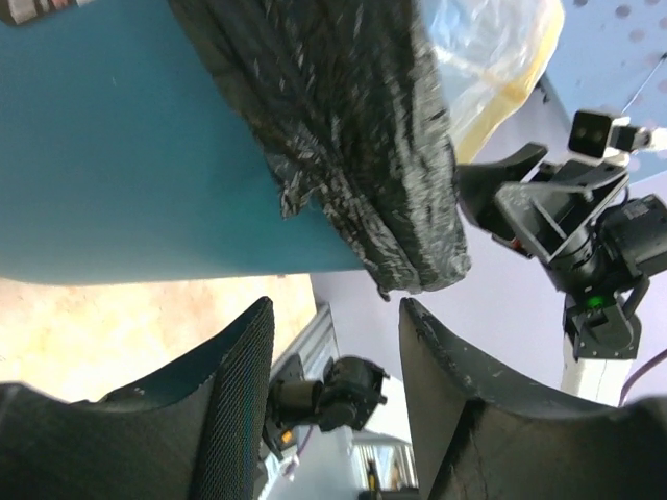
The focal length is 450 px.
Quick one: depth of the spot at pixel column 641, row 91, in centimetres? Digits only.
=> 63.3
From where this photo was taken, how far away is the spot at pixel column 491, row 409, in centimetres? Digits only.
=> 6.0
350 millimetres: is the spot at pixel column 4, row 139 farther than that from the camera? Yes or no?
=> No.
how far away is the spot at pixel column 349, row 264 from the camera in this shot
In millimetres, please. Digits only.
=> 201
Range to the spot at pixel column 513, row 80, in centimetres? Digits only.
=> 47.1
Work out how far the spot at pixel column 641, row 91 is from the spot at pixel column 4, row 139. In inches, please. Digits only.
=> 29.6
